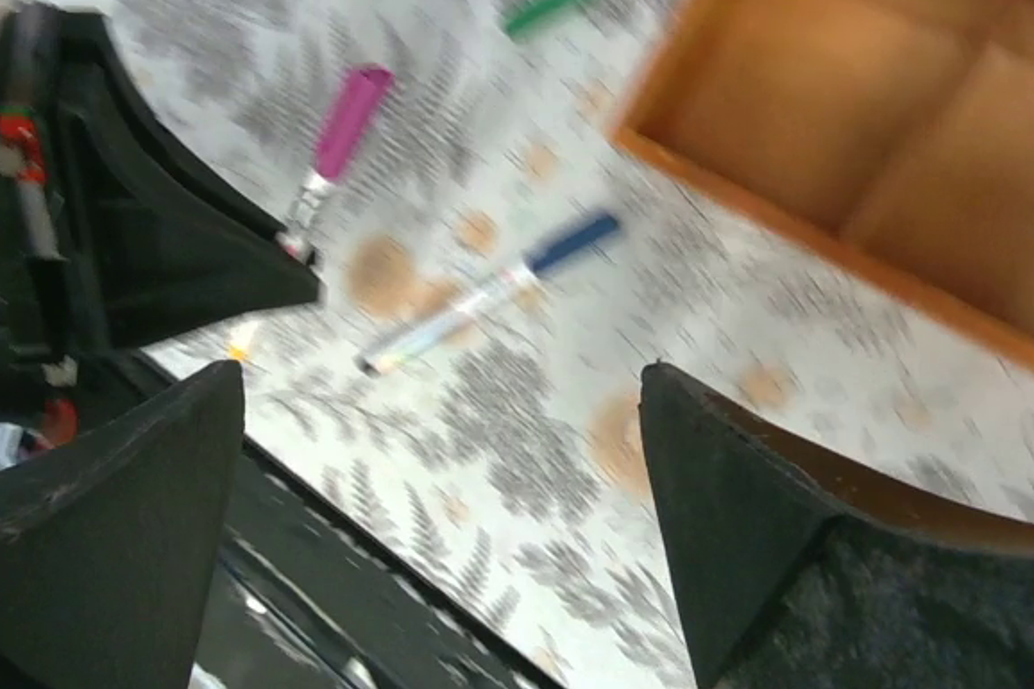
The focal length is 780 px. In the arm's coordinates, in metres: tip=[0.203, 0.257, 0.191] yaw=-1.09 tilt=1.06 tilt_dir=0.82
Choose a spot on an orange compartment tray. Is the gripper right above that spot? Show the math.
Orange compartment tray: pixel (931, 117)
Going straight down, the gripper lands at: (683, 363)
Error right in the image ≈ 0.087 m
Error up in the image ≈ 0.085 m
Image right, in the arm's axes = (cos(yaw), sin(yaw)) = (cos(-1.09), sin(-1.09)) = (0.462, -0.887)
Image up, in the arm's axes = (-sin(yaw), cos(yaw)) = (0.887, 0.462)
Move = error right × image right + error up × image up = 0.087 × (0.462, -0.887) + 0.085 × (0.887, 0.462) = (0.116, -0.038) m
Target = tip + move = (0.203, 0.257) + (0.116, -0.038) = (0.319, 0.219) m
Length of the move = √(0.116² + (-0.038)²) = 0.122 m
Lined up (within 0.02 m)? 0.122 ≥ 0.02, so no
